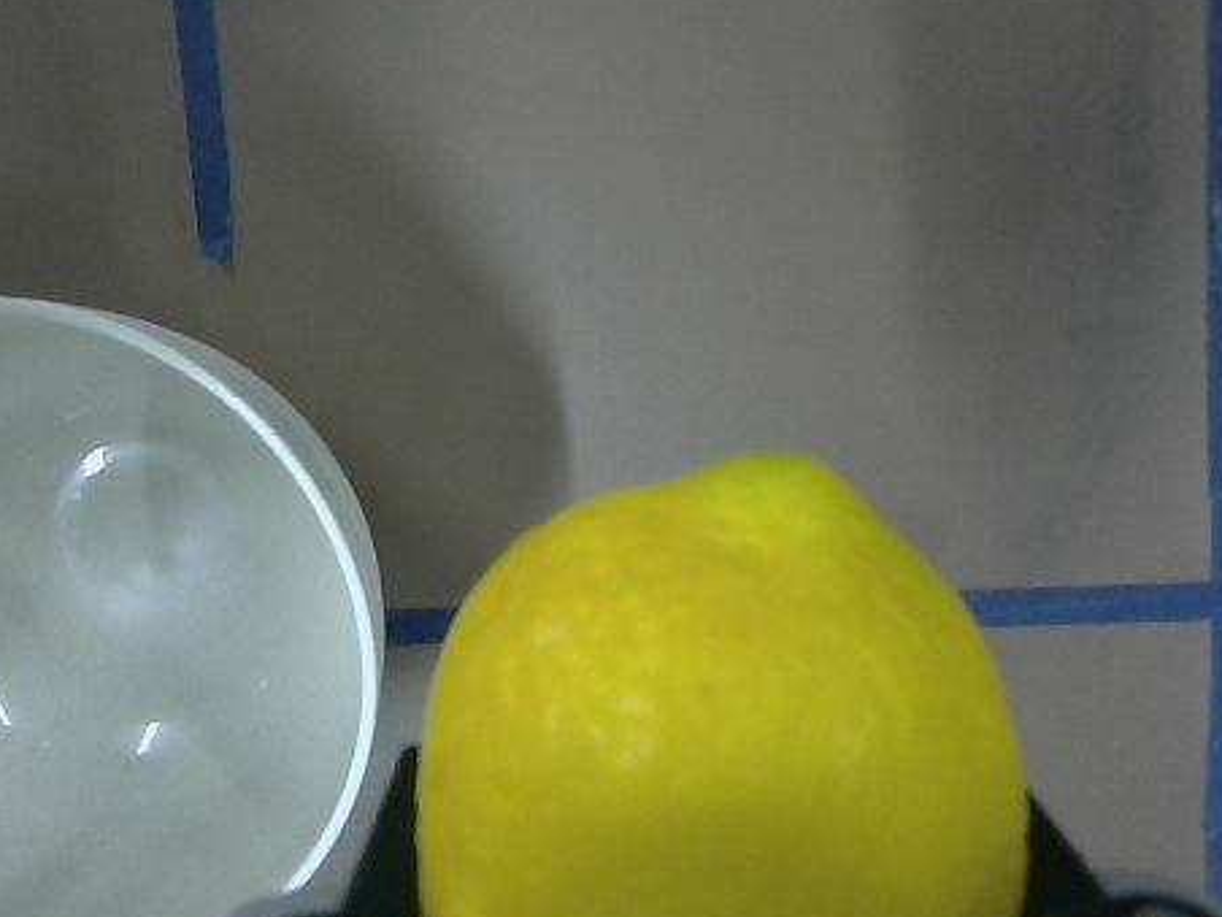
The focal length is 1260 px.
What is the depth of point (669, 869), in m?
0.117
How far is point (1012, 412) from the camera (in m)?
0.305
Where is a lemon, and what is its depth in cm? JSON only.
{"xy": [723, 756], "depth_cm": 11.7}
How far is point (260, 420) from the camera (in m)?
0.247
